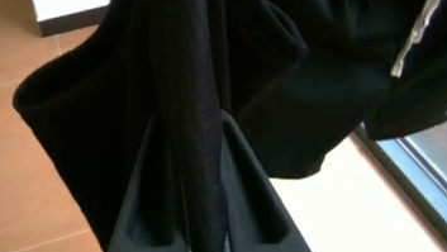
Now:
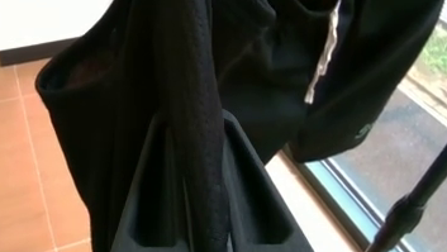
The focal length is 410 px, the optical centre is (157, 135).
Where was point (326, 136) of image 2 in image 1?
[408, 112]
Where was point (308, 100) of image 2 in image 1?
[395, 73]
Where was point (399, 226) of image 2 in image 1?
out of view
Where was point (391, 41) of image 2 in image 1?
out of view
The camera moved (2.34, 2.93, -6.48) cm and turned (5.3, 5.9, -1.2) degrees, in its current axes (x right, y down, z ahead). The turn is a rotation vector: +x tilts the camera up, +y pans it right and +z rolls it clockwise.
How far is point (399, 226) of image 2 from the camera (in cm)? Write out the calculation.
In image 1: out of view, so can't triangulate
Depth by eye ≈ 50.0 cm
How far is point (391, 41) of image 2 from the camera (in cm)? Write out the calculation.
In image 1: out of view, so can't triangulate
Depth by eye ≈ 56.8 cm
